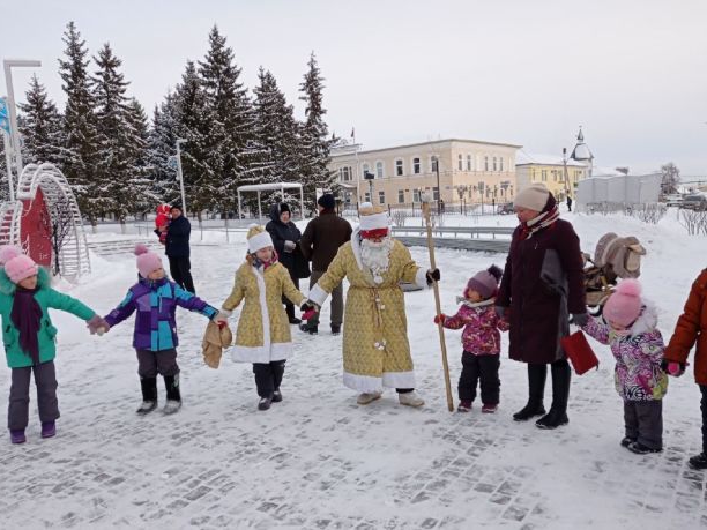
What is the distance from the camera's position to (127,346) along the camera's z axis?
8.21m

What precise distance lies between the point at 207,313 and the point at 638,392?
3.57 meters

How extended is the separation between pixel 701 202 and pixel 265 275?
39255 mm

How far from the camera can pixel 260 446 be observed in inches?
175

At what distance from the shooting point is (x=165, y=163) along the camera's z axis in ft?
160

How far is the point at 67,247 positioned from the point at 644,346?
51.7 ft

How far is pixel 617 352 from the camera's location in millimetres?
4043

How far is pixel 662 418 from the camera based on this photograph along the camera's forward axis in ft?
14.0

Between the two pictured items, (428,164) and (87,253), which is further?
(428,164)

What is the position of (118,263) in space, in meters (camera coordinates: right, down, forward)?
(-8.23, -0.04, 19.84)

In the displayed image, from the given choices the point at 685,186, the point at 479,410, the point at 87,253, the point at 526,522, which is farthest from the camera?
the point at 685,186

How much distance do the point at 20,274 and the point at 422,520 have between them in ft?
12.1

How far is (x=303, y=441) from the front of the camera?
4.50 metres

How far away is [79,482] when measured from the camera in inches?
155

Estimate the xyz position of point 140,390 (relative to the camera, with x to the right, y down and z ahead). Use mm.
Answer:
(-2293, 1354, 6098)

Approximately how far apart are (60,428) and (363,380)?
2704 mm

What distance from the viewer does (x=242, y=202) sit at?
45.6m

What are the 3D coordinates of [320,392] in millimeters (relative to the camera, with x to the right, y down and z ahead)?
(-335, 1288, 5766)

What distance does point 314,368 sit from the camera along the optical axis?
6582 millimetres

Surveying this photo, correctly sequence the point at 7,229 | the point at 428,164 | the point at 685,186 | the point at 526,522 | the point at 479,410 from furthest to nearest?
the point at 685,186 → the point at 428,164 → the point at 7,229 → the point at 479,410 → the point at 526,522

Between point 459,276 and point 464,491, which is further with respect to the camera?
point 459,276

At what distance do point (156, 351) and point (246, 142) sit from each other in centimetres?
4098

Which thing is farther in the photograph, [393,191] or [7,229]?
[393,191]
